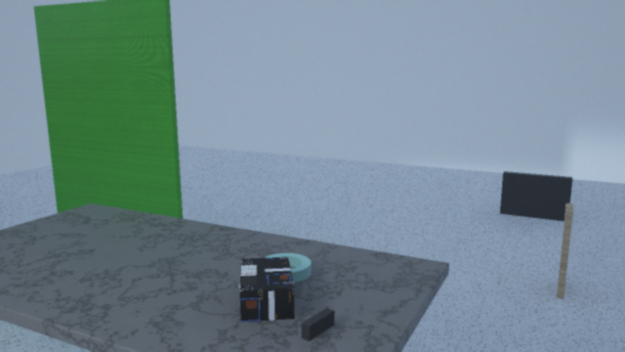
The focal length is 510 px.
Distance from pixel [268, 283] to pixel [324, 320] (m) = 0.126
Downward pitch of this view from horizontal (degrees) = 12
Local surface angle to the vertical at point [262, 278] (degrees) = 90
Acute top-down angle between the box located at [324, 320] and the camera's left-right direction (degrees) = 51
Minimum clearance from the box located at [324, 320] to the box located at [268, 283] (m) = 0.052
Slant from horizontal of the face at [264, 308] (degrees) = 90
